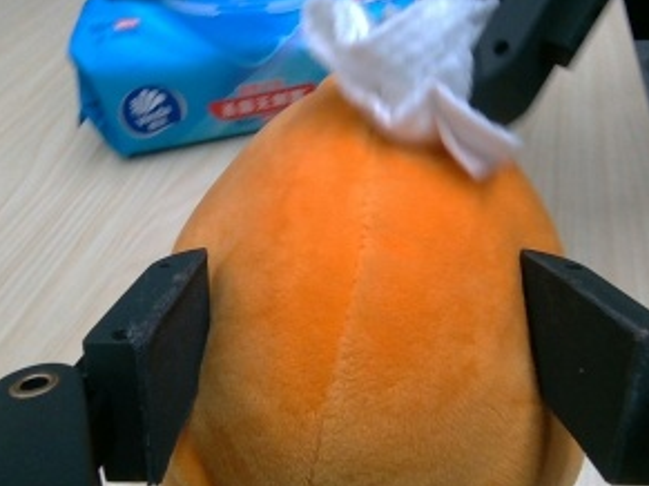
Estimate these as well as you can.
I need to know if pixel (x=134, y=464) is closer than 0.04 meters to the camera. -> No.
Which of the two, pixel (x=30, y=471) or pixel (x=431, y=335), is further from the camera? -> Pixel (x=431, y=335).
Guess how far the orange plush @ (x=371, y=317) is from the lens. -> 0.075 meters.
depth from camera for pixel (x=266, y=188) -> 0.091 meters.
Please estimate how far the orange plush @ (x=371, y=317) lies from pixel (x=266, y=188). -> 0.033 meters.
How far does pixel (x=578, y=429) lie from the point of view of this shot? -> 0.075 meters.
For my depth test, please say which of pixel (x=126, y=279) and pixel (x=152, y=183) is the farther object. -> Pixel (x=152, y=183).
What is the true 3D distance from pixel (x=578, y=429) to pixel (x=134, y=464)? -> 0.066 meters.
